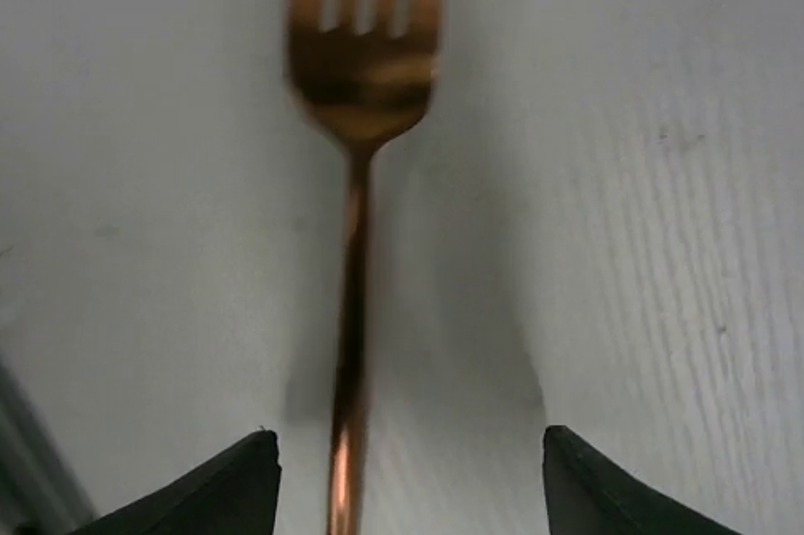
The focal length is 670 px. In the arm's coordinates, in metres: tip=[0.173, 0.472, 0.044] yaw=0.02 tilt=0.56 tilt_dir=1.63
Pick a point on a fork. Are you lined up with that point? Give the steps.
Fork: pixel (360, 81)
Going straight down, the gripper lands at: (413, 420)
Gap right in the picture ≈ -0.007 m
Gap up in the picture ≈ 0.075 m
Picture right, in the arm's axes = (cos(yaw), sin(yaw)) = (cos(0.02), sin(0.02)) = (1.000, 0.020)
Picture up, in the arm's axes = (-sin(yaw), cos(yaw)) = (-0.020, 1.000)
Move = gap right * picture right + gap up * picture up = -0.007 * (1.000, 0.020) + 0.075 * (-0.020, 1.000) = (-0.009, 0.075) m
Target = tip + move = (0.173, 0.472) + (-0.009, 0.075) = (0.164, 0.547) m
Length of the move = sqrt((-0.009)^2 + 0.075^2) = 0.076 m
Lined up (within 0.02 m)? 0.076 >= 0.02, so no
